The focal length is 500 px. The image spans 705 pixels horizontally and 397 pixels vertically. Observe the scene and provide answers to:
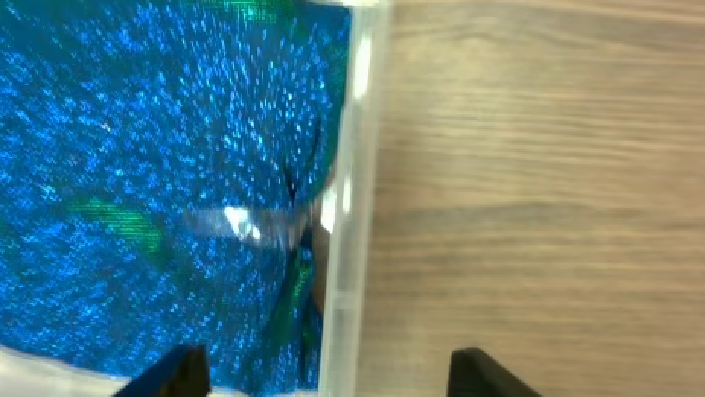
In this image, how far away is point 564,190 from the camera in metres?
0.263

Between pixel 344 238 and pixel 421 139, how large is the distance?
0.067 metres

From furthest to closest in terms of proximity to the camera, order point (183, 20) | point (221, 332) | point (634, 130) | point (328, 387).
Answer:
1. point (328, 387)
2. point (634, 130)
3. point (221, 332)
4. point (183, 20)

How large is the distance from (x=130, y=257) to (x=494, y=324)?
0.193 m

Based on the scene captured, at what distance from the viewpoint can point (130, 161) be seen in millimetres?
227

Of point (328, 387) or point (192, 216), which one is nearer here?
point (192, 216)

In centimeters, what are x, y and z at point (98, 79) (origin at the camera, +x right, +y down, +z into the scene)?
(-11.8, -5.5, 22.1)

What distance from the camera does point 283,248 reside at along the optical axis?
23.7 cm

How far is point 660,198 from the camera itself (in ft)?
0.849

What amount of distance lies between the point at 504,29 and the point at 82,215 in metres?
0.231

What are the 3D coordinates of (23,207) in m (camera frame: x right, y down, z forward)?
(-0.165, 0.005, 0.237)

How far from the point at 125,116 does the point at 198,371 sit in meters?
0.165

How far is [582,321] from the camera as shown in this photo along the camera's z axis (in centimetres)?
26.9

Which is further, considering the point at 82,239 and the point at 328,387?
the point at 328,387

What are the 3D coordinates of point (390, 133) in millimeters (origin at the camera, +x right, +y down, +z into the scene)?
(20, -35, 267)

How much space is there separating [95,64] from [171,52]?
1.55 inches

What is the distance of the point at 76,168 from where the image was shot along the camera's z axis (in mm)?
231

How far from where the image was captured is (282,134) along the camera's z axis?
21.9 centimetres

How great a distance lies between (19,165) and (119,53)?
3.10 inches

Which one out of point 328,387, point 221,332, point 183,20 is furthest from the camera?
point 328,387

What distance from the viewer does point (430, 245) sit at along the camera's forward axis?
27.2cm

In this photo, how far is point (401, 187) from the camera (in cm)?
27.0

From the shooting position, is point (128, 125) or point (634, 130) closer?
point (128, 125)
